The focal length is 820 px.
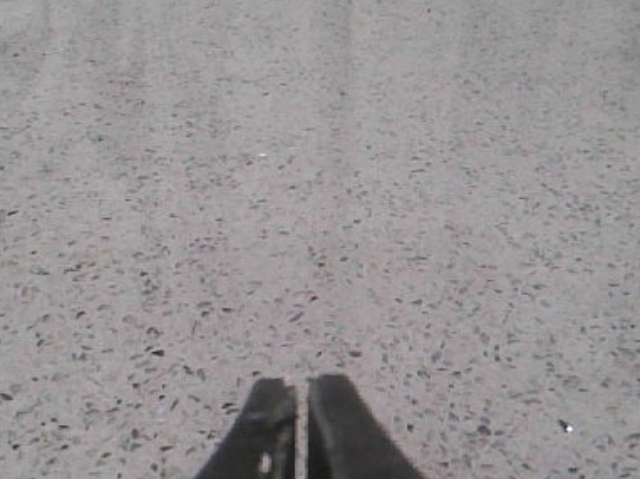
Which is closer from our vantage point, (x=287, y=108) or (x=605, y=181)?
(x=605, y=181)

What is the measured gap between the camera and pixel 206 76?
1.068ft

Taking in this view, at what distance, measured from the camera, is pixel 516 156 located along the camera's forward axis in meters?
0.283

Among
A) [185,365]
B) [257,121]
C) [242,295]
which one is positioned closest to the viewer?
[185,365]

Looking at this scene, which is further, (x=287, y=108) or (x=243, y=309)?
(x=287, y=108)

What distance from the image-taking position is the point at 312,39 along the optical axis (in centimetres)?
36.4

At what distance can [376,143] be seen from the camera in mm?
285

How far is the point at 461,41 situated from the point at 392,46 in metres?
0.033

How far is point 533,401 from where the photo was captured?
18.7 cm

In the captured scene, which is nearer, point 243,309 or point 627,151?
point 243,309

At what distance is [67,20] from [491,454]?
0.919 ft

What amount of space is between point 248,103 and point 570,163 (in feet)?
0.381

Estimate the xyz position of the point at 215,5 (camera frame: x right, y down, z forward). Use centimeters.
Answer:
(-5.0, -11.1, 39.2)

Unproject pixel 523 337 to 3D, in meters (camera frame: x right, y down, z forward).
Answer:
(0.050, 0.024, 0.206)

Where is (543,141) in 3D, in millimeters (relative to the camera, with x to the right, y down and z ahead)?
(79, -35, 293)

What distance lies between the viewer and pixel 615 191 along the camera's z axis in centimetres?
26.6

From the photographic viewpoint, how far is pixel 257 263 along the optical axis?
0.736 ft

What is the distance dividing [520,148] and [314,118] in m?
0.073

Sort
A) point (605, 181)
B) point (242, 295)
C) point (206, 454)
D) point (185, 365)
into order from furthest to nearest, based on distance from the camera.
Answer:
1. point (605, 181)
2. point (242, 295)
3. point (185, 365)
4. point (206, 454)

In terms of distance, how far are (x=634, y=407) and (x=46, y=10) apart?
30.4 centimetres

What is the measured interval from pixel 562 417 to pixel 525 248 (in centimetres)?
6.5

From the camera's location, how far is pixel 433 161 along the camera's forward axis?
27.7 cm

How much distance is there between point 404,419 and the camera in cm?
18.0
